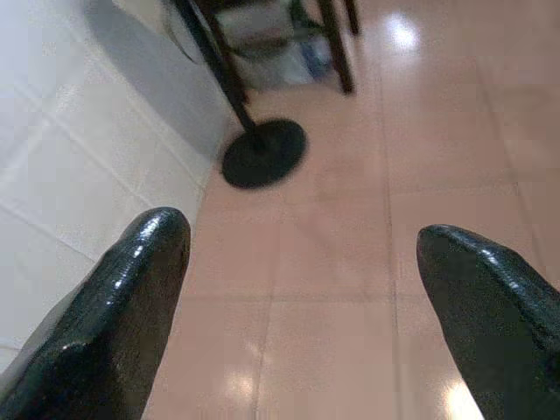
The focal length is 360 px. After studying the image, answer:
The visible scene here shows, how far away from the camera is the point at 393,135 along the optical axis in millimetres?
1023

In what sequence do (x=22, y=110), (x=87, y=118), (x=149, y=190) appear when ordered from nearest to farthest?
(x=22, y=110), (x=87, y=118), (x=149, y=190)

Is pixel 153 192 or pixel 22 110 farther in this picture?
pixel 153 192

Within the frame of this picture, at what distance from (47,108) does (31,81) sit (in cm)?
5.1

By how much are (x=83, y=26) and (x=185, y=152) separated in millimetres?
401

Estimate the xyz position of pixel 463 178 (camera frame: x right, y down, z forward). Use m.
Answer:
(0.443, -0.076, 0.866)

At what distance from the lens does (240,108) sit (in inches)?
40.46

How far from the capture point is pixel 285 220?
3.273ft

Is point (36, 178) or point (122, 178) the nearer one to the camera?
point (36, 178)

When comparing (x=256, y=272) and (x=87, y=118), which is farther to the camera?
(x=256, y=272)

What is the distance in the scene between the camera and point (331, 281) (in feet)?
2.800

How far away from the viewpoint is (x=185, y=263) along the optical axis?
0.328ft

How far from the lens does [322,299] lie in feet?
2.752

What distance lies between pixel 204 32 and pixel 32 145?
0.456 metres

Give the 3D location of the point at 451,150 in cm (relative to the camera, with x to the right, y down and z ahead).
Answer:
(43.9, -15.6, 92.1)

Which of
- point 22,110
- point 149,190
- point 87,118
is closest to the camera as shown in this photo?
point 22,110

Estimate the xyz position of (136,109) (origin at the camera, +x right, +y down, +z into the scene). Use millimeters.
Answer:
(-360, -247, 874)

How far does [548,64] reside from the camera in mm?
955

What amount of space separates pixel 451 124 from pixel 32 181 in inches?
38.78

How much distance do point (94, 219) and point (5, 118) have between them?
0.241 metres

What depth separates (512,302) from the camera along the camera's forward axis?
0.063m

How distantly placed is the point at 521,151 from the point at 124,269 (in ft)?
3.292

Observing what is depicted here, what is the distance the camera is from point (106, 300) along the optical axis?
0.200 ft
